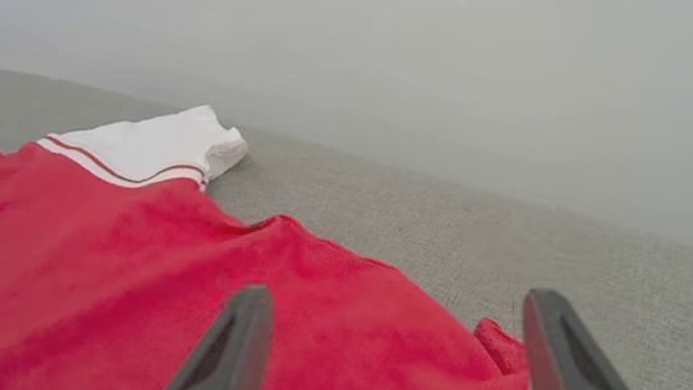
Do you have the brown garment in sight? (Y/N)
N
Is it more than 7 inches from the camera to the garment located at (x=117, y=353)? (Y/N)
Y
